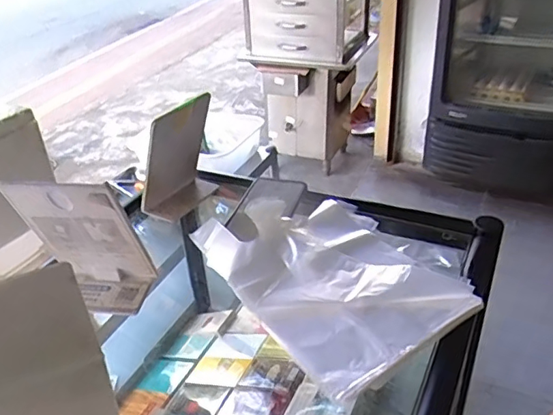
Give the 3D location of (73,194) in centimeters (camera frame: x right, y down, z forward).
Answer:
(-19.6, -1.2, 50.0)

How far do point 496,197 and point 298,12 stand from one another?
136.7 centimetres

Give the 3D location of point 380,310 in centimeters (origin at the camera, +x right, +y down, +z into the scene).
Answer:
(10.5, 10.5, 53.9)

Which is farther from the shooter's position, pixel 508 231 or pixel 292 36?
pixel 292 36

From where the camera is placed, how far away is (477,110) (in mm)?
2511

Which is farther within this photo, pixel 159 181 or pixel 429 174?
pixel 429 174

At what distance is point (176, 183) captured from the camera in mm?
735

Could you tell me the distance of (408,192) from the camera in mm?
2759

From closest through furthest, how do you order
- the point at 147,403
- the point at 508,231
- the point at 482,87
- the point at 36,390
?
the point at 36,390 < the point at 147,403 < the point at 508,231 < the point at 482,87

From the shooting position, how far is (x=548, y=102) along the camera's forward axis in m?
2.583

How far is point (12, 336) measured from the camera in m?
0.407

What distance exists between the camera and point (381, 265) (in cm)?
58.8

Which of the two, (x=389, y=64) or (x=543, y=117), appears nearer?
(x=543, y=117)

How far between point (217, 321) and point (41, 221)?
0.481 metres

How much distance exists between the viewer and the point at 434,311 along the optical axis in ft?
1.758

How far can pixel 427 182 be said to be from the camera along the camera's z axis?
2779mm

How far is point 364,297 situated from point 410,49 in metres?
2.488

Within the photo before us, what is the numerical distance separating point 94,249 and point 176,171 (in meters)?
0.188

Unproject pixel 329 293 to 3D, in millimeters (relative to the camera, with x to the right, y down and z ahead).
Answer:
(55, 90, 555)

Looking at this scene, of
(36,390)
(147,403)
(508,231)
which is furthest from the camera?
(508,231)

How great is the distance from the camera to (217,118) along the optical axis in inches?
71.59

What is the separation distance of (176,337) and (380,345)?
53.4 cm

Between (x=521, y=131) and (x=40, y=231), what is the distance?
2368 millimetres
